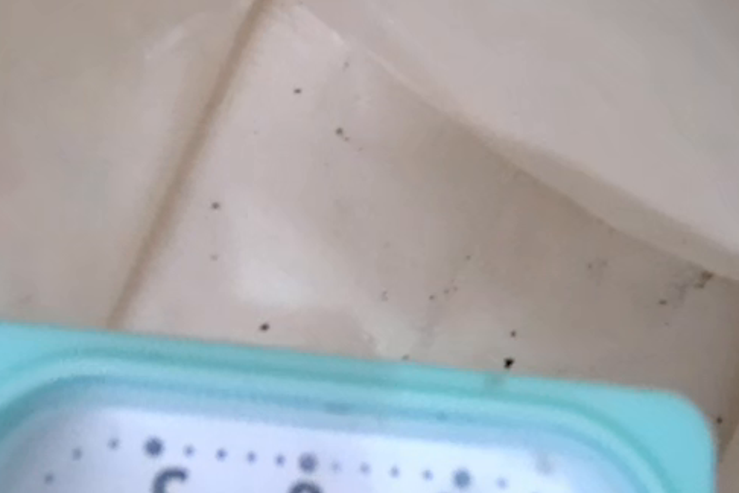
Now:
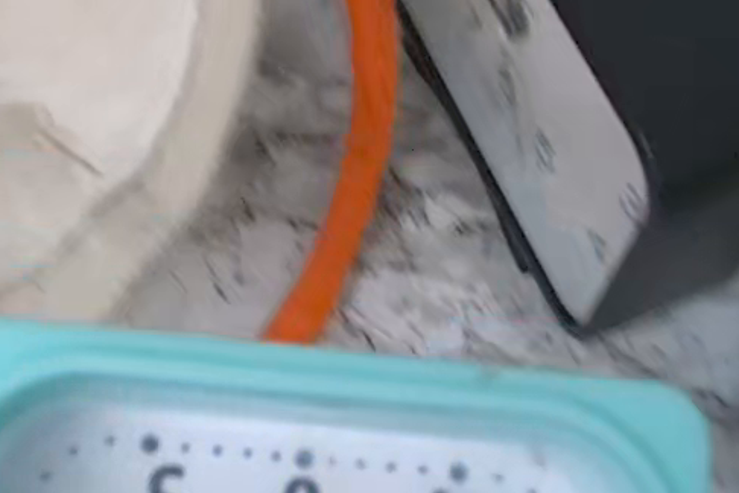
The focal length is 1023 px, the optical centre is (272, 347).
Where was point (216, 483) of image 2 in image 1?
moved
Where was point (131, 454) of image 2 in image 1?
moved
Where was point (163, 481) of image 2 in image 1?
moved
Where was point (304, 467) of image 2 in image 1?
moved
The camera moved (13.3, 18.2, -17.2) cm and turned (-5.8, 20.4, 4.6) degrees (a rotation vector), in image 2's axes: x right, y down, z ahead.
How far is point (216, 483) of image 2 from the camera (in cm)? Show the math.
Same point in image 1: it moved, so can't triangulate
Depth by eye ~ 8.3 cm
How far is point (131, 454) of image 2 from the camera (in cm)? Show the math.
Same point in image 1: it moved, so can't triangulate
Depth by eye ~ 8.2 cm
